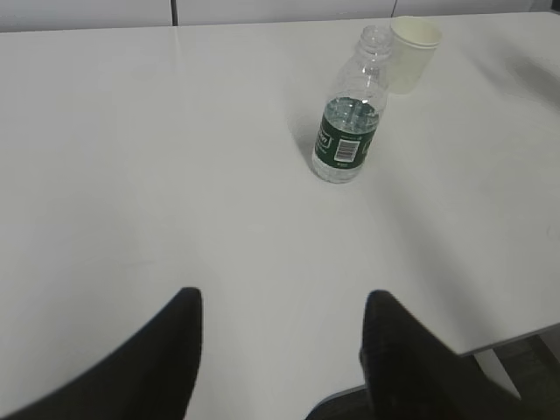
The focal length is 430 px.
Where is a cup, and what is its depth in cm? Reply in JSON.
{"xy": [416, 37], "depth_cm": 56.3}
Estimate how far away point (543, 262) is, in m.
0.414
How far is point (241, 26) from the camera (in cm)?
68.6
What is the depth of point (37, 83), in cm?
54.3
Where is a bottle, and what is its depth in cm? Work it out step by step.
Pixel: (356, 102)
Edges: (330, 95), (381, 114)
Apparent size = √((381 − 330)² + (114 − 95)²) = 54 px
Actual size ≈ 5.0 cm
Depth = focal length × actual size / apparent size = 430 × 5.0 / 54 = 39.8 cm
